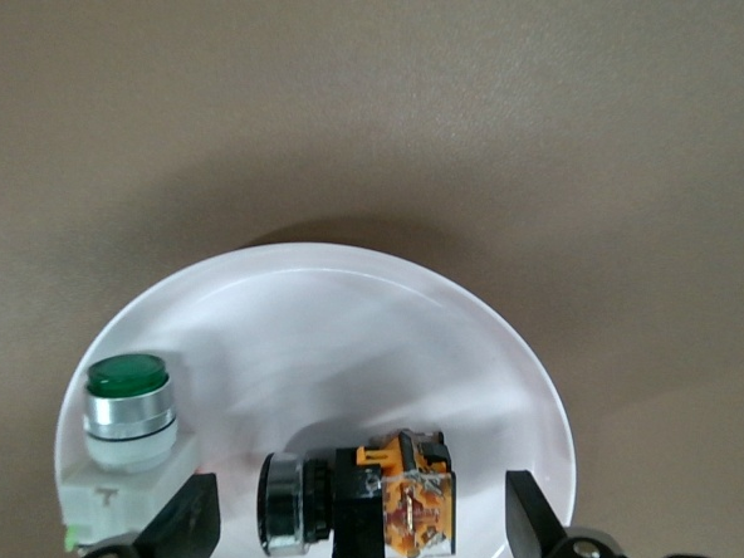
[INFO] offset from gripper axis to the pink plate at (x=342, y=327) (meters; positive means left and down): 0.008, -0.049
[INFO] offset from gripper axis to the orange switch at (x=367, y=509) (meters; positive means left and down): -0.002, 0.012
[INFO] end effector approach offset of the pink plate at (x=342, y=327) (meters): 0.018
